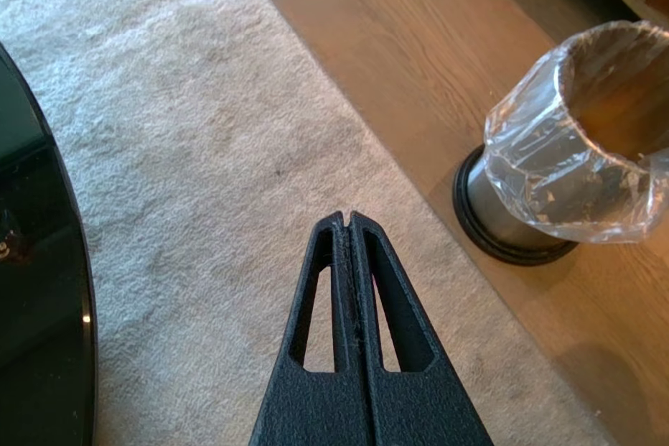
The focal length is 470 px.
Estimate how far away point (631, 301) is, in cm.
77.1
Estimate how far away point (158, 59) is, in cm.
87.6
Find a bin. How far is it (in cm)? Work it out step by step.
Pixel: (565, 182)
Edge pixels: (540, 59), (665, 209)
Size in the image = √((665 - 540)² + (209 - 59)²) = 195 px
Actual size ≈ 22.1 cm
Depth = focal length × actual size / size in the image = 470 × 22.1 / 195 = 53.3 cm
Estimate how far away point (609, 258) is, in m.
0.79
